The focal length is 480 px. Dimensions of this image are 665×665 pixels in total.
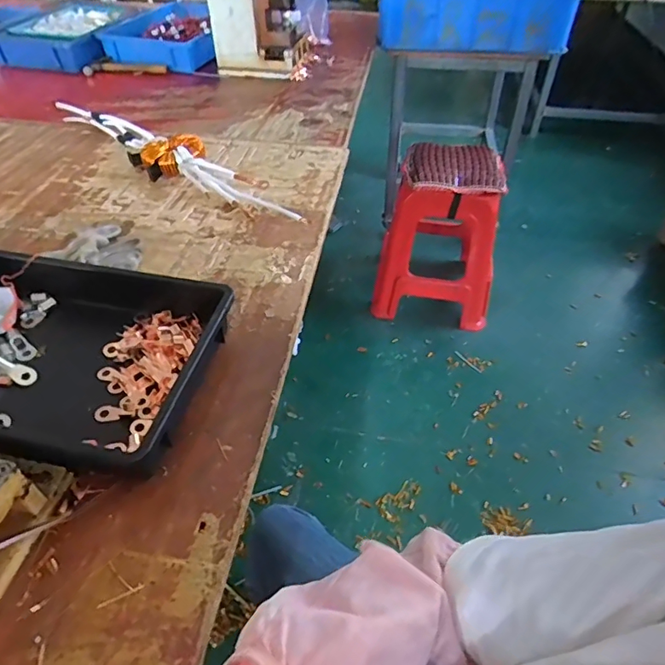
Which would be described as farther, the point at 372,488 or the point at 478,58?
the point at 478,58

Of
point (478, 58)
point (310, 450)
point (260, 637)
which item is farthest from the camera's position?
point (478, 58)

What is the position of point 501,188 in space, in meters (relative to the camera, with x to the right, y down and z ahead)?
(0.493, -0.419, 1.406)

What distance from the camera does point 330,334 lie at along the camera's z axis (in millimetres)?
1650

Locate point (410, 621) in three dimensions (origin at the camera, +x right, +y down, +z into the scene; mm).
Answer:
(42, 156, 260)

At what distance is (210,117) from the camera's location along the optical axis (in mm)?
1136

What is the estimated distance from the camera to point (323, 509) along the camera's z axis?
124.3cm

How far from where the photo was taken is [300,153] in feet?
3.28

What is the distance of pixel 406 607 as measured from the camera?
267mm

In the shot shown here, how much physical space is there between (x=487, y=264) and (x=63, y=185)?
1285mm

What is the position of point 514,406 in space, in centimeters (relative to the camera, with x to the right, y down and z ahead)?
(55.2, 22.4, 146.3)

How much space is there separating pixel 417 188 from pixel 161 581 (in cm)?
128.0

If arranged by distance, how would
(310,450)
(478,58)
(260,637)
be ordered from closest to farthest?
(260,637)
(310,450)
(478,58)

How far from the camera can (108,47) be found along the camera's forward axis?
1395mm

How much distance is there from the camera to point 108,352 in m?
0.59

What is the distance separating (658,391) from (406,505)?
92.7 centimetres

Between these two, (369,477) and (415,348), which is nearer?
(369,477)

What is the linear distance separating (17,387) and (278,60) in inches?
45.57

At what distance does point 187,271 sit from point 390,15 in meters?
1.38

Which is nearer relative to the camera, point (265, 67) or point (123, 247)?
point (123, 247)

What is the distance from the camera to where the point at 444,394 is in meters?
1.51

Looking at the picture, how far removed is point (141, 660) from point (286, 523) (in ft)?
1.03

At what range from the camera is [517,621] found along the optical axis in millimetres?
258
